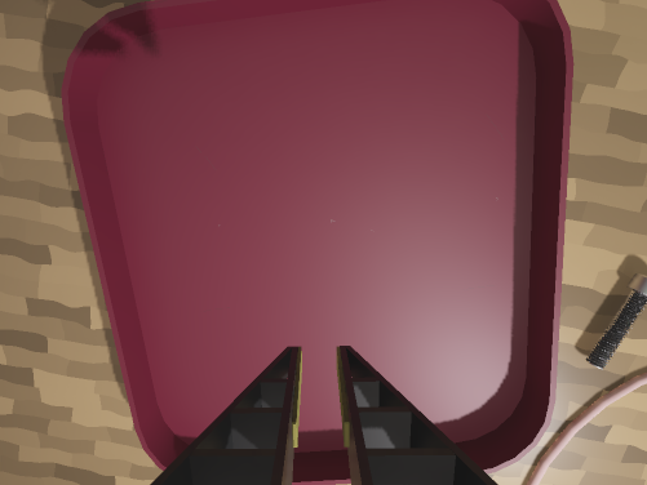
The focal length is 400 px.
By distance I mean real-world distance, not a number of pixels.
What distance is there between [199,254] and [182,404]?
4.61 inches

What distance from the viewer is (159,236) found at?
26.2 cm

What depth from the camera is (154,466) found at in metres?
0.299

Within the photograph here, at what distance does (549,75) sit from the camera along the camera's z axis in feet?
0.769

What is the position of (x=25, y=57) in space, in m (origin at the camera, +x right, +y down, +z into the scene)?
(-0.186, -0.115, 0.243)

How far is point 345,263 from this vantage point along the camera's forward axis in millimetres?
268

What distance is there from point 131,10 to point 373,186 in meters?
0.166

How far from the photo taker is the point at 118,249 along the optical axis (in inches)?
10.05

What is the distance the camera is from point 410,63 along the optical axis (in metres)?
0.245

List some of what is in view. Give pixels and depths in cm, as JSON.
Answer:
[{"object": "tray", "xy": [332, 199], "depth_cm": 25.9}, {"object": "bolt", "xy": [626, 317], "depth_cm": 26.8}]

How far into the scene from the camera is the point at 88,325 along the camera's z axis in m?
0.277

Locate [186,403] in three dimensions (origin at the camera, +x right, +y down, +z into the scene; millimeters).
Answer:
(-103, 121, 286)

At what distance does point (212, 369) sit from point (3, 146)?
0.670ft

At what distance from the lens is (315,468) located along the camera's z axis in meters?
0.277
